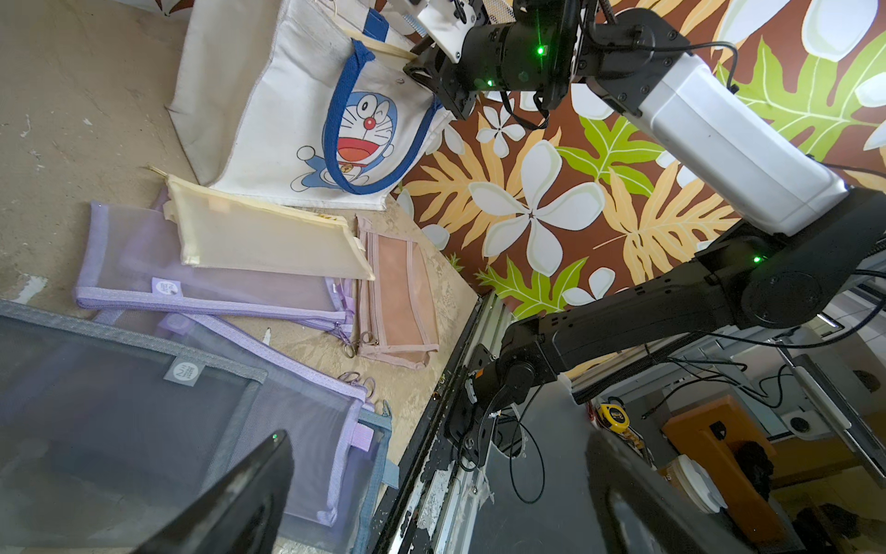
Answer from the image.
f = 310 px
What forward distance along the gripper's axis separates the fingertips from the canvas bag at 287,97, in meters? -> 0.32 m
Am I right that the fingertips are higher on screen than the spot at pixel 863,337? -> no
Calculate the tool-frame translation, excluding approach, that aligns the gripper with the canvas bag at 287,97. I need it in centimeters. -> 17 cm to the left, 10 cm up
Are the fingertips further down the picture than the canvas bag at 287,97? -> yes
